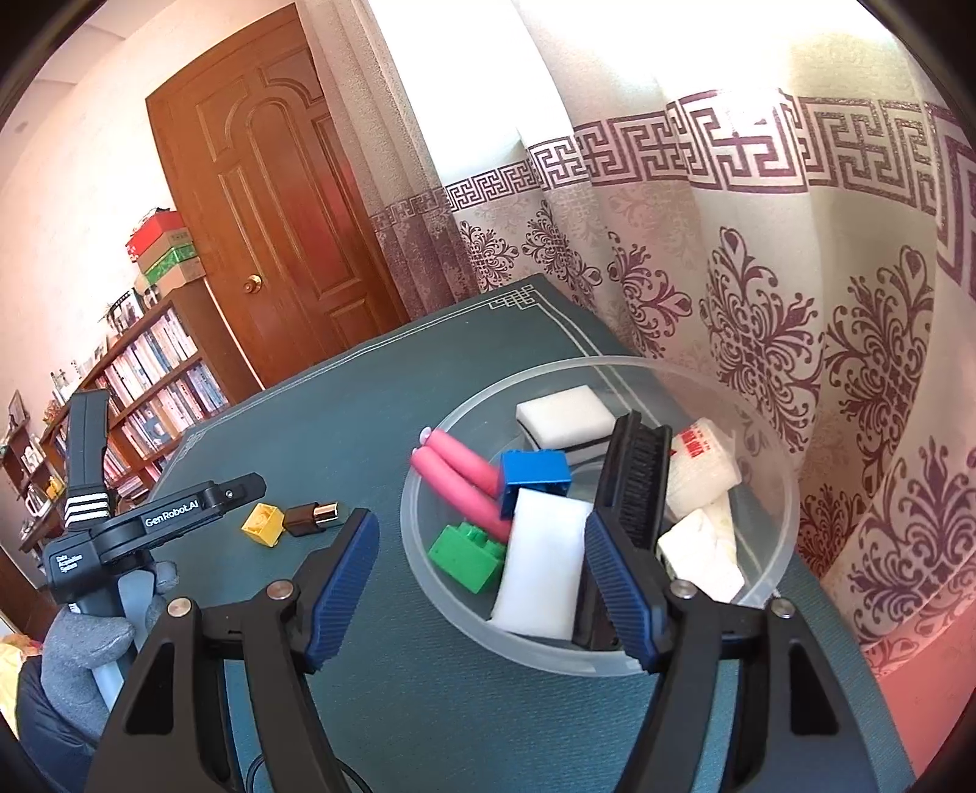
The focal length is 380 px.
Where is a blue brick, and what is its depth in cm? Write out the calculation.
Position in the image: (543, 469)
Edge pixels: (499, 484), (570, 483)
Size in the image = sqrt((570 - 499)**2 + (484 - 483)**2) = 71 px
True size ~ 3.4 cm
Depth = focal length * true size / size in the image = 380 * 3.4 / 71 = 18.2 cm
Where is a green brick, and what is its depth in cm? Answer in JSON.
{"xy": [462, 552], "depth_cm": 16.7}
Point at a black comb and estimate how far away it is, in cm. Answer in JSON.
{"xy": [632, 485], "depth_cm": 14.6}
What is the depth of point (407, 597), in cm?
21.0
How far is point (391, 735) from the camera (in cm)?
13.9
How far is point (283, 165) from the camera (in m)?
1.011
